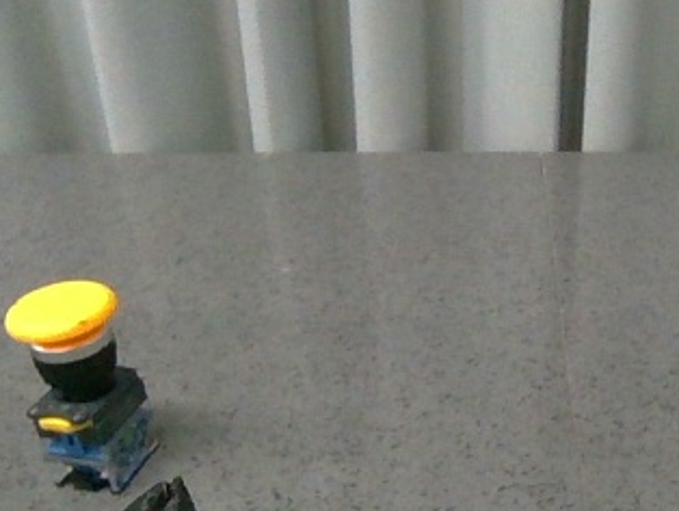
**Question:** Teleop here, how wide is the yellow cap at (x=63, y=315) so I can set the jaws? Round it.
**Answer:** ~4 centimeters

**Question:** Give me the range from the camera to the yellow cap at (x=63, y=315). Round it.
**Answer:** ~31 centimeters

